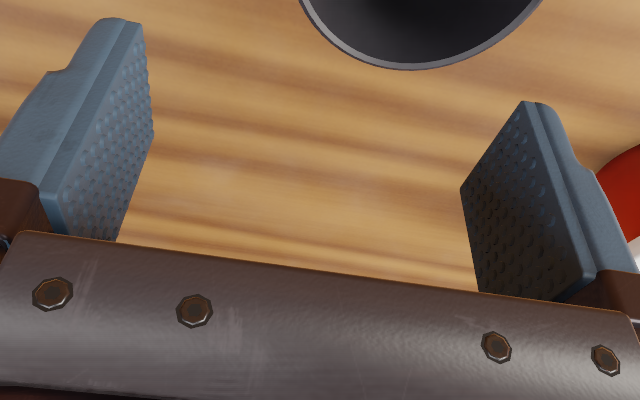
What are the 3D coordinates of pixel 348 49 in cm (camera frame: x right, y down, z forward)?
(0.6, -3.3, 10.3)

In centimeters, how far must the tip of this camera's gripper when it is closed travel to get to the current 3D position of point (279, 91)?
9.8

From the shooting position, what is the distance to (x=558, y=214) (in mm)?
100

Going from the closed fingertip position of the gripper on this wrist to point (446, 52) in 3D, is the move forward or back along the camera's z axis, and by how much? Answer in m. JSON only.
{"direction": "back", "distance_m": 0.024}

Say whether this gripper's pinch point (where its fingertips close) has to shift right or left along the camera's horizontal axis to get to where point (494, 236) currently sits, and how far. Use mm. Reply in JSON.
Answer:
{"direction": "right", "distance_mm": 44}

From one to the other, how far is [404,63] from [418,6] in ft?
0.071

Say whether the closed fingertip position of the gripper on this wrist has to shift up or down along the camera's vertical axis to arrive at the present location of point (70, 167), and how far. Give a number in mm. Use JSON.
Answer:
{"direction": "down", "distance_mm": 17}

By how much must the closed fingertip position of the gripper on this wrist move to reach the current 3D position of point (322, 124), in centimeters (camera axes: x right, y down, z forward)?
(-0.1, -1.6, 10.6)

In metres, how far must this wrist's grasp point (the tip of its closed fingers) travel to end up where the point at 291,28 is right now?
0.082

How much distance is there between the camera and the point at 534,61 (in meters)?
0.202

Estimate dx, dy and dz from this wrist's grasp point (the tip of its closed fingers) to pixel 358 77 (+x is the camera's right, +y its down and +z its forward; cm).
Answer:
(1.6, -3.3, 8.3)

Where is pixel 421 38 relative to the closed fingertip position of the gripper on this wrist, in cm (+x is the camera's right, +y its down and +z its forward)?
(2.2, -1.6, -1.9)

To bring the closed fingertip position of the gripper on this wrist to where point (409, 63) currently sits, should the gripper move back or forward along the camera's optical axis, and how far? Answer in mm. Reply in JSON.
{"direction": "back", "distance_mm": 24}

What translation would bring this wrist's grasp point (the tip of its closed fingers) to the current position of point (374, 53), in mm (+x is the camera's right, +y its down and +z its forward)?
(10, -11, -24)

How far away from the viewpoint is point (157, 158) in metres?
0.260

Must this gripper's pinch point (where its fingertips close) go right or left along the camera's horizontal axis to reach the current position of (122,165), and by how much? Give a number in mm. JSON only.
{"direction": "left", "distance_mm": 48}

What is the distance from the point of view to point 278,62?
208 millimetres

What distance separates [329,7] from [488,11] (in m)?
0.035

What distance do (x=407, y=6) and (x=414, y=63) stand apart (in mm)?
22

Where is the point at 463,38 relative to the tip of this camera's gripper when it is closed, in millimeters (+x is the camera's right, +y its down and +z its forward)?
(30, -14, -24)
